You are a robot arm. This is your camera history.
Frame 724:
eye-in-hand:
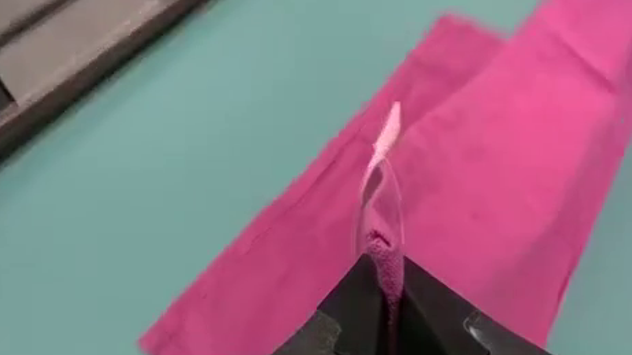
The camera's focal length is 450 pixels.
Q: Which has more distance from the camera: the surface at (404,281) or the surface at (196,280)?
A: the surface at (196,280)
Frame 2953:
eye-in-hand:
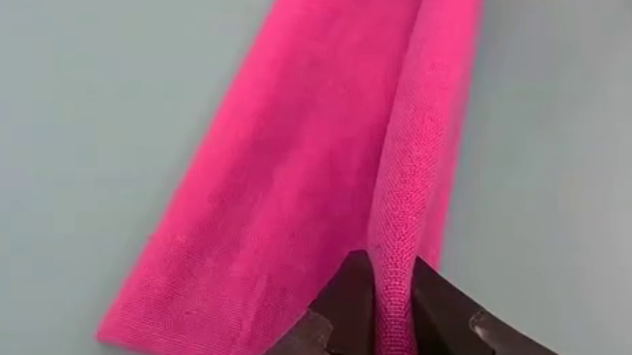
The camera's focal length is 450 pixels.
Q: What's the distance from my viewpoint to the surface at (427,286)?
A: 3.2 inches
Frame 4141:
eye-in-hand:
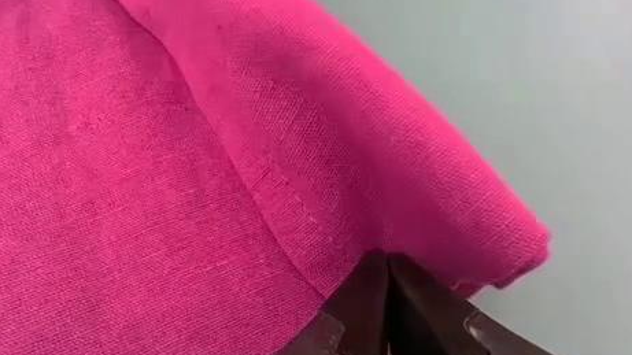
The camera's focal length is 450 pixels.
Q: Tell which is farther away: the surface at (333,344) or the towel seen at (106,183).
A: the towel seen at (106,183)
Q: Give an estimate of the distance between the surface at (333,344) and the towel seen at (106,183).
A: 3.7 inches
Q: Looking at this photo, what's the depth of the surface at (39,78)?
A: 5.6 inches
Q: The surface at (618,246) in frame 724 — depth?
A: 13.3 inches
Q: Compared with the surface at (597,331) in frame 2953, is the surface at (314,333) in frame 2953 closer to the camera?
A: yes
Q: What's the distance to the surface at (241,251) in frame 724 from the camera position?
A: 12.7 inches
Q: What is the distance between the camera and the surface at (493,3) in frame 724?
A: 20.5 inches
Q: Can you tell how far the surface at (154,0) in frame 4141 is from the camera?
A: 5.5 inches
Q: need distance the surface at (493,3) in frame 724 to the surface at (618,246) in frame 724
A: 12.6 inches
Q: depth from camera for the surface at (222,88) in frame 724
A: 16.6 inches
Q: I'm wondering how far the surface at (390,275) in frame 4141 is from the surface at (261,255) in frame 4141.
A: 1.7 inches
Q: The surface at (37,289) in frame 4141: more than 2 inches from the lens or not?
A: yes
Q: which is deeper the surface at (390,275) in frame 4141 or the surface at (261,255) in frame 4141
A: the surface at (261,255) in frame 4141
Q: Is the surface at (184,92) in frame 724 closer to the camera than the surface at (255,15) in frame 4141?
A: no
